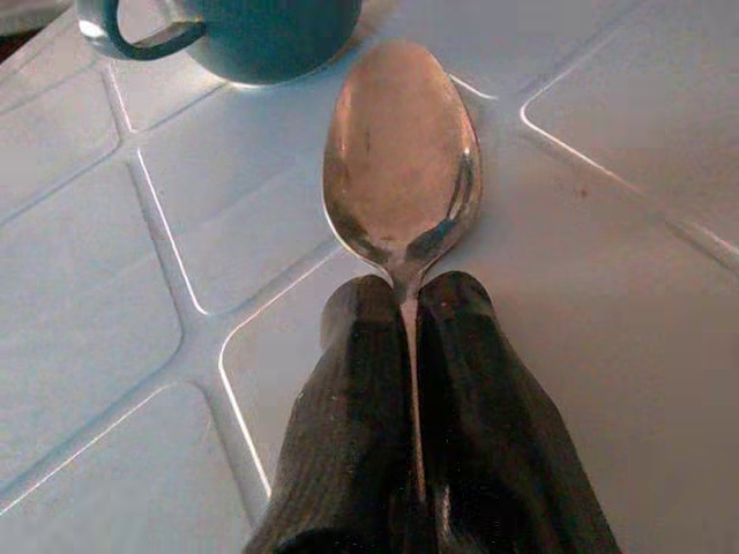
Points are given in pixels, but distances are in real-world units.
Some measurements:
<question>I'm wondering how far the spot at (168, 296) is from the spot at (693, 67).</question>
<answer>156mm.</answer>
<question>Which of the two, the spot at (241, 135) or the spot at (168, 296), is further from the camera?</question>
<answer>The spot at (241, 135).</answer>
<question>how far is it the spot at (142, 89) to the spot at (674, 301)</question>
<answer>207mm.</answer>
